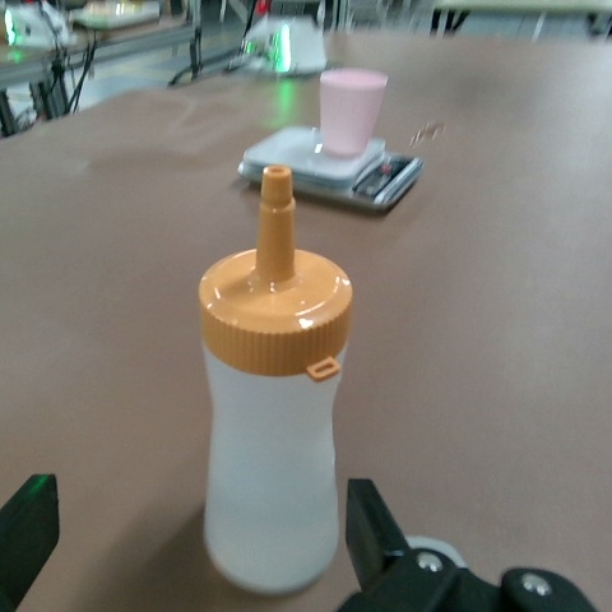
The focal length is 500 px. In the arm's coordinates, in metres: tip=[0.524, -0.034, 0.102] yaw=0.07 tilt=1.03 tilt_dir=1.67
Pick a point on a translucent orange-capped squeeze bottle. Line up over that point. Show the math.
Translucent orange-capped squeeze bottle: at (277, 300)
Where the gripper would land: below the image
Error right in the image ≈ 0.026 m
Error up in the image ≈ 0.033 m
Image right, in the arm's axes = (cos(yaw), sin(yaw)) = (cos(0.07), sin(0.07)) = (0.998, 0.070)
Image up, in the arm's axes = (-sin(yaw), cos(yaw)) = (-0.070, 0.998)
Move = error right * image right + error up * image up = 0.026 * (0.998, 0.070) + 0.033 * (-0.070, 0.998) = (0.024, 0.035) m
New position = tip + move = (0.524, -0.034) + (0.024, 0.035) = (0.548, 0.001) m
Length of the move = sqrt(0.024^2 + 0.035^2) = 0.042 m
Lined up before moving (within 0.02 m)? 0.042 >= 0.02, so no
